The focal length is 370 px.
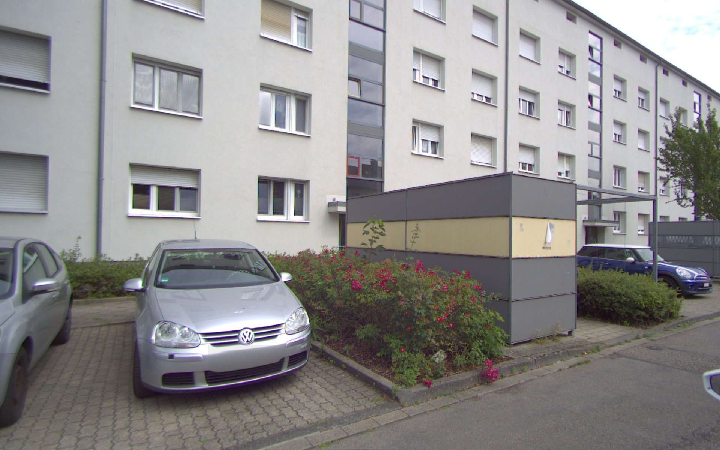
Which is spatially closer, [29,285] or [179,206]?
[29,285]

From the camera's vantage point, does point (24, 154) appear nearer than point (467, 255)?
No

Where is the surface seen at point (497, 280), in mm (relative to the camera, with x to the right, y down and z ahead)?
(1854, 700, 5079)

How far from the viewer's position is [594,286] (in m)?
6.96

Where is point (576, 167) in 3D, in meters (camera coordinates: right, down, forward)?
(12.31, -3.34, 21.32)

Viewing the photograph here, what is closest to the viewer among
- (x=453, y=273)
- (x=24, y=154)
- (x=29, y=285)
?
(x=29, y=285)

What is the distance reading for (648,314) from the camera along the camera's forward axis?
22.6ft

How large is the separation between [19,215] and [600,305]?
12661 mm

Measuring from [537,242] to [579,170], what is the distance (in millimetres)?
19427

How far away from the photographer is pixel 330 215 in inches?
506

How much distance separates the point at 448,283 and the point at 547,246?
1.94 metres

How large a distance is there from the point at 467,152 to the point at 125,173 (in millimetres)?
13280

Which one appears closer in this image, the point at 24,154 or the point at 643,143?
the point at 24,154

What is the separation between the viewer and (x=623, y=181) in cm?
2449

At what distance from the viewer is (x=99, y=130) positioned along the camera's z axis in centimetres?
935

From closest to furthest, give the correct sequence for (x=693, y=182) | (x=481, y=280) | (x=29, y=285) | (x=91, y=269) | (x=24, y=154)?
(x=29, y=285)
(x=481, y=280)
(x=91, y=269)
(x=24, y=154)
(x=693, y=182)

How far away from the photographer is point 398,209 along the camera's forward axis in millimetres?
6941

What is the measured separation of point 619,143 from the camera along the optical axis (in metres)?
24.1

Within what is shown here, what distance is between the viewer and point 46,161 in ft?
28.9

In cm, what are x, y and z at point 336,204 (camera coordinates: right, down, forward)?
(-88, -74, 1219)

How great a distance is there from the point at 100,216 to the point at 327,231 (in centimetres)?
643

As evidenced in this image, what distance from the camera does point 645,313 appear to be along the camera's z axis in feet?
22.8

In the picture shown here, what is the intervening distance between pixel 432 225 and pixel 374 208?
1.80 metres
